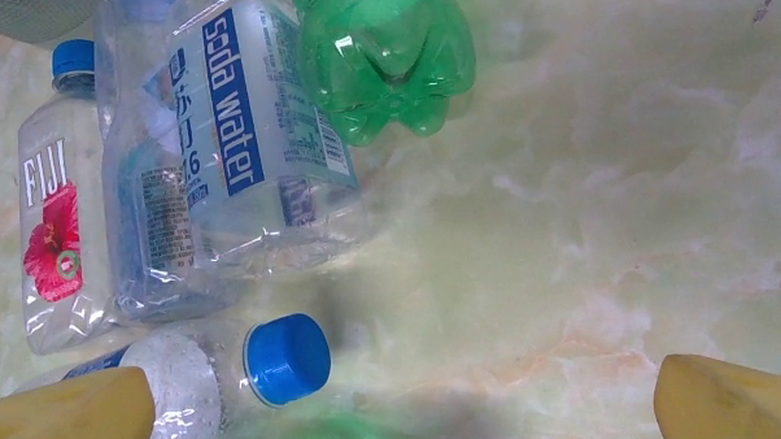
what's the side-to-side gap from the fingers to the red-flowered Fiji bottle near (60, 213)
6.0 inches to the left
what's the side-to-side gap from the fingers to the blue-capped bottle near (241, 377)
2.3 inches to the left
